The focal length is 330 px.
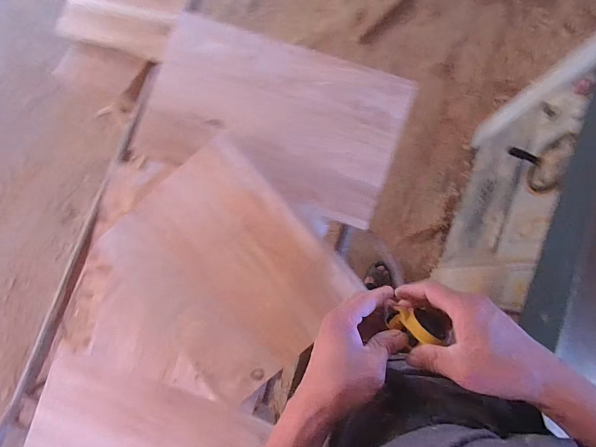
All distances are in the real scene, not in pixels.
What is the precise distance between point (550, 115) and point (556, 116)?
2.6cm

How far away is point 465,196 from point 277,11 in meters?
1.129

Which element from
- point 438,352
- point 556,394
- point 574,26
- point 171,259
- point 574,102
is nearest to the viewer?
point 556,394

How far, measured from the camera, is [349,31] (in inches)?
56.29

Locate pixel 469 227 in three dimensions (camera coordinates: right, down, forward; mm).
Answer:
(575, 13, 1113)

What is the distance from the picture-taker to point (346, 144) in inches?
24.81

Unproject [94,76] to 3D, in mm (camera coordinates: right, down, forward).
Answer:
(-570, -412, 912)

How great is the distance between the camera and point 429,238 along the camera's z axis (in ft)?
4.320

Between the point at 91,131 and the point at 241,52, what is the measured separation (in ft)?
3.531

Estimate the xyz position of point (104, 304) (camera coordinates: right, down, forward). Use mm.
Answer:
(-322, 134, 544)

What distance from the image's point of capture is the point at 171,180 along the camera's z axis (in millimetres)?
519

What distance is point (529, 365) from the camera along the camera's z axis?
0.282m

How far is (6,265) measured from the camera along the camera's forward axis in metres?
1.345

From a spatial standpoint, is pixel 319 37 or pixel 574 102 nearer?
pixel 574 102

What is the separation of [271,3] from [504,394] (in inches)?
65.47

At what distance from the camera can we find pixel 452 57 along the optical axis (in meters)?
1.411

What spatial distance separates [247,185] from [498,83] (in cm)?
138.3

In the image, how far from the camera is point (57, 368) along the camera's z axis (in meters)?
0.566

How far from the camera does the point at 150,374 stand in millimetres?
551

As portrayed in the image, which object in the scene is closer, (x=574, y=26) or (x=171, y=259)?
(x=171, y=259)

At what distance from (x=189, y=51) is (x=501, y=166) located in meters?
0.984

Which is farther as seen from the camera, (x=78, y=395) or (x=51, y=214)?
(x=51, y=214)

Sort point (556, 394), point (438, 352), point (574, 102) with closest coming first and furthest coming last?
point (556, 394), point (438, 352), point (574, 102)
